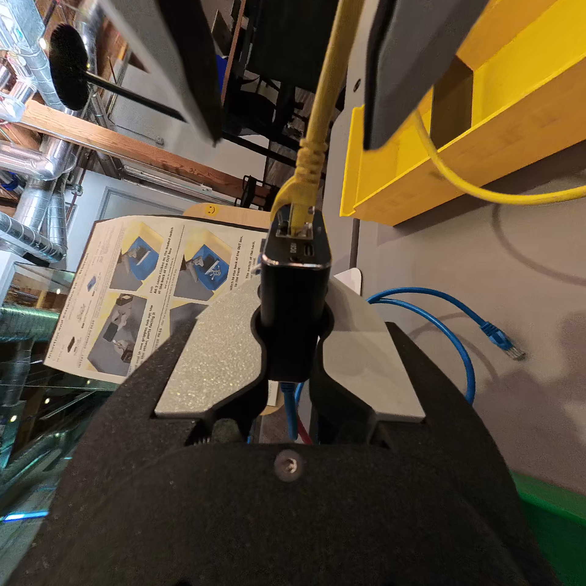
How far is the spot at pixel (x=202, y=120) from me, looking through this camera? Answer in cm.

6.7

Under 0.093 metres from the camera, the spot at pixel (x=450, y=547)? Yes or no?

yes

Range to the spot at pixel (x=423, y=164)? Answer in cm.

26.6

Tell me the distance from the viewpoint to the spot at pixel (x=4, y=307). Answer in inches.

107.4

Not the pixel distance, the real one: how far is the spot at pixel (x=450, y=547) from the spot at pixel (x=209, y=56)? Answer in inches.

4.4

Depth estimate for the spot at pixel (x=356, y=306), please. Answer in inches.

4.0

